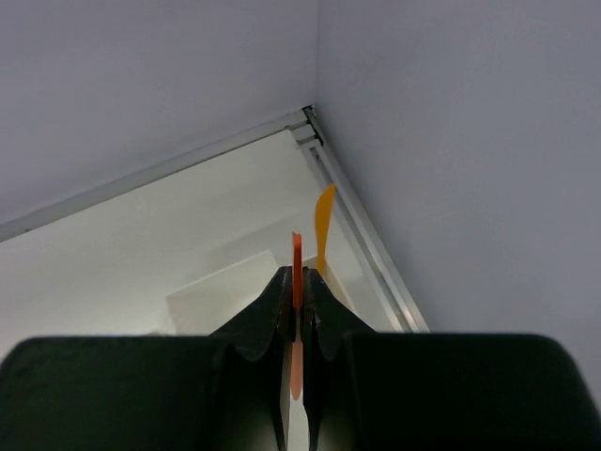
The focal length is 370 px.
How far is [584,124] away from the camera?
191 mm

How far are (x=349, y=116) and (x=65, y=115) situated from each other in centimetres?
33.4

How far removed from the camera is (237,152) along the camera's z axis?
0.54m

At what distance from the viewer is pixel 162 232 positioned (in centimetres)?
50.0

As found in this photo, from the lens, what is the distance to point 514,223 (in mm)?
271

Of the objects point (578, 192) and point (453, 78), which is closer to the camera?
point (578, 192)

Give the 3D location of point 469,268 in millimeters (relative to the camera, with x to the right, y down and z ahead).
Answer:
(165, 42, 354)

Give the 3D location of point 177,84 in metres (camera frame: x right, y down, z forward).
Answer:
(-0.141, -0.165, 0.435)

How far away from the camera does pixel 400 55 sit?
0.32 metres

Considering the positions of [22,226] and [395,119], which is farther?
[22,226]

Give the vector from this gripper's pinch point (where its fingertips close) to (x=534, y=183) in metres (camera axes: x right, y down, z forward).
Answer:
(0.154, -0.047, 0.089)

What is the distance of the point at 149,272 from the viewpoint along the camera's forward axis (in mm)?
481

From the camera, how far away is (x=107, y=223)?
505mm

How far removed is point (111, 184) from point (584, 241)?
1.787ft

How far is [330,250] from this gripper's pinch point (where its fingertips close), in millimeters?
354

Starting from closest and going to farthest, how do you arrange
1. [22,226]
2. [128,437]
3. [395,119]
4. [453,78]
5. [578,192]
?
[128,437], [578,192], [453,78], [395,119], [22,226]

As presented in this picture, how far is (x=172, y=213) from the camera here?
50.9cm

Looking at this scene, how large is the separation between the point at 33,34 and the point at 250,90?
0.802 ft

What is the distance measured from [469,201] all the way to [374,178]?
181mm

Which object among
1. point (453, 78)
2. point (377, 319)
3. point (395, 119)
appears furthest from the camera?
point (377, 319)

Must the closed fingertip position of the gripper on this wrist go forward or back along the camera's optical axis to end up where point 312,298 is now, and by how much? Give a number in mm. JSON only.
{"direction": "back", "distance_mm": 45}

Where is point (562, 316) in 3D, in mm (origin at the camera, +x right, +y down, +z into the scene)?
(189, 66, 261)

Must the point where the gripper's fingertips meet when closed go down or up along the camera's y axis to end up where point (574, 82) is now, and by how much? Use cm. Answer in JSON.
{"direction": "up", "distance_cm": 9.3}

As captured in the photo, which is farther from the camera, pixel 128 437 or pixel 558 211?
pixel 558 211

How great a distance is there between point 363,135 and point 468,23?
228 mm

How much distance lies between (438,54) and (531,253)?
16.1 centimetres

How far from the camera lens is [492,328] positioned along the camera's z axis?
356 mm
